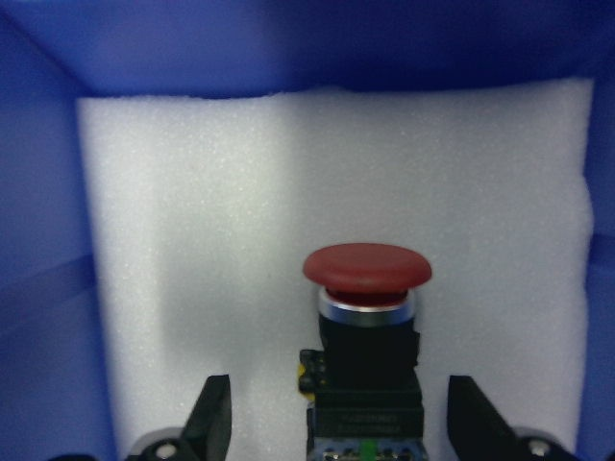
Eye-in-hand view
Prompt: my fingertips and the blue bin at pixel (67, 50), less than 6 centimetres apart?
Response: No

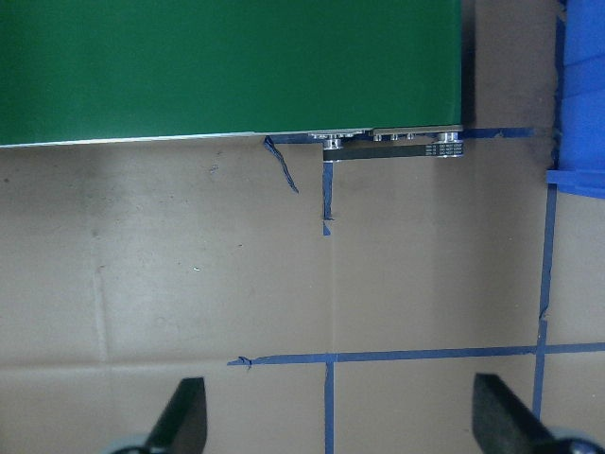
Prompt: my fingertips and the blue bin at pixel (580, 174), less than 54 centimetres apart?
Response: Yes

